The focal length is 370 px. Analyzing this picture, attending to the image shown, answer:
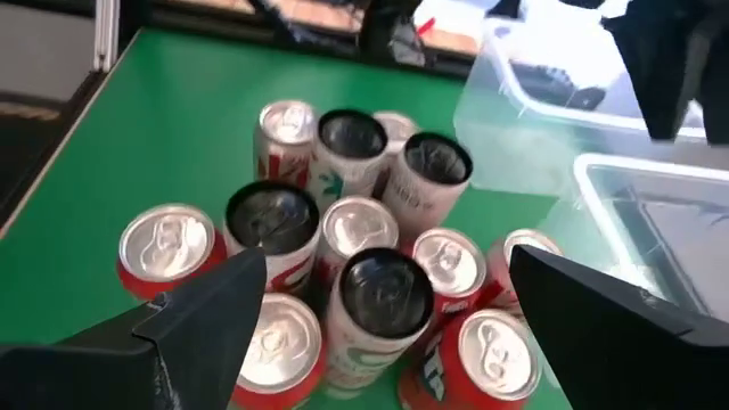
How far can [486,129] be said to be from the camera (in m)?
0.46

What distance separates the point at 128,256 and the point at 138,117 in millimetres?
290

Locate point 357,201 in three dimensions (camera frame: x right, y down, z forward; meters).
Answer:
(-0.005, -0.003, 0.276)

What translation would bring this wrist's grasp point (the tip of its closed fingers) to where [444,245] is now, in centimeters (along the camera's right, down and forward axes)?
(4.9, 1.2, 16.2)

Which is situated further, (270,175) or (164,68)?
(164,68)

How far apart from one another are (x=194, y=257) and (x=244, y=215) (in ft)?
0.15

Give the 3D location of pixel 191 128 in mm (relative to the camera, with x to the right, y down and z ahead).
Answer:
(-209, -93, 449)

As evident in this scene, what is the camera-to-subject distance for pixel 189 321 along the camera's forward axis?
0.222 feet

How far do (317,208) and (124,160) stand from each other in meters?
0.29

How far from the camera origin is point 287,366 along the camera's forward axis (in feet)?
0.66

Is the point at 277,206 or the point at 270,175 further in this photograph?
the point at 270,175

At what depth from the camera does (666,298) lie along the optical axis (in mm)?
441

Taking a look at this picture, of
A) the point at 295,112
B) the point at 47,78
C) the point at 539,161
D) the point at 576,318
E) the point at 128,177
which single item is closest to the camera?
the point at 576,318

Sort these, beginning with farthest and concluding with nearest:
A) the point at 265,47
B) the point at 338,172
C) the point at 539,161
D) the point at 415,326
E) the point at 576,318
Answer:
the point at 265,47, the point at 539,161, the point at 338,172, the point at 415,326, the point at 576,318

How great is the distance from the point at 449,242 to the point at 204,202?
26.0 centimetres

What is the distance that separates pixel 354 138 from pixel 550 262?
0.20 metres

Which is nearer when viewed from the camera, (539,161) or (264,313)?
(264,313)

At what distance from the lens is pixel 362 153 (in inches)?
10.48

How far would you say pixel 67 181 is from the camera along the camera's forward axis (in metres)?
0.37

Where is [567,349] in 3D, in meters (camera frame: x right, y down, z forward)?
(0.046, 0.033, 0.084)

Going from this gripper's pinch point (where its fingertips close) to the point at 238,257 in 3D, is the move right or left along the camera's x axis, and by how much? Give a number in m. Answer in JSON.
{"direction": "left", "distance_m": 0.043}

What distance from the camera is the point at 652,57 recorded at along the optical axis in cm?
21.2

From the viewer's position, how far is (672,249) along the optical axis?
47.5 centimetres

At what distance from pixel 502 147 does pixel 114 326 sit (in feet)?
1.48

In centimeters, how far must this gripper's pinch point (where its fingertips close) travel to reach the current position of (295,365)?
12.6

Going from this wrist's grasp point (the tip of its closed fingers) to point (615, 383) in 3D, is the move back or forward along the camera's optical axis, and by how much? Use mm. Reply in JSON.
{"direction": "back", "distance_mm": 39}

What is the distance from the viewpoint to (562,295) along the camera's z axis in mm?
85
